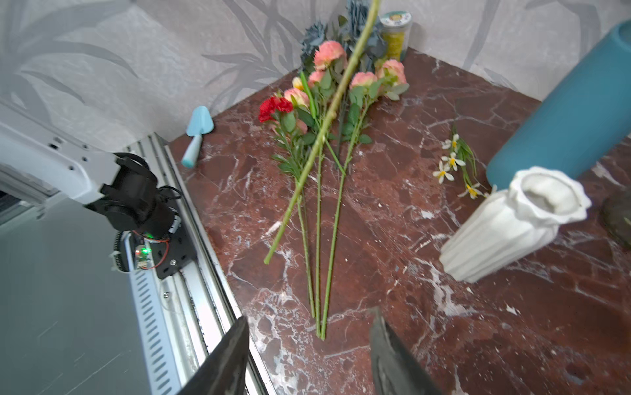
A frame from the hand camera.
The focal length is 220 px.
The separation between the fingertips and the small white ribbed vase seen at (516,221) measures 8.6 in.
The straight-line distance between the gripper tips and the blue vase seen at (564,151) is 15.1 in.
